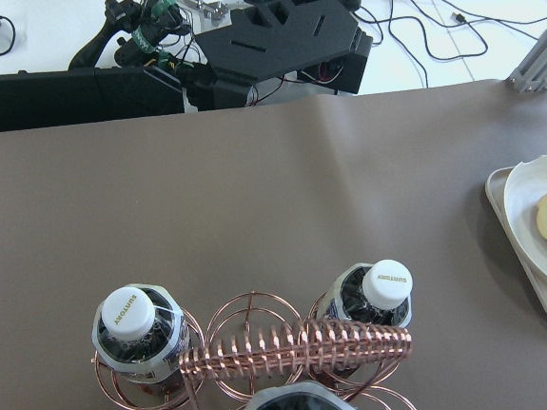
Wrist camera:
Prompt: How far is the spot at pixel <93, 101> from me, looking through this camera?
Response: 0.602 metres

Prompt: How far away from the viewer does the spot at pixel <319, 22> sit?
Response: 0.687 metres

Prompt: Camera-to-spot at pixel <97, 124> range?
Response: 0.584 metres

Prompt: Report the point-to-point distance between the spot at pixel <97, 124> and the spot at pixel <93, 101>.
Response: 0.040 metres

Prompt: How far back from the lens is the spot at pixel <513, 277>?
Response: 0.542 metres

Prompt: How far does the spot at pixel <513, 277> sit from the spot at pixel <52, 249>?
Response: 0.548 metres

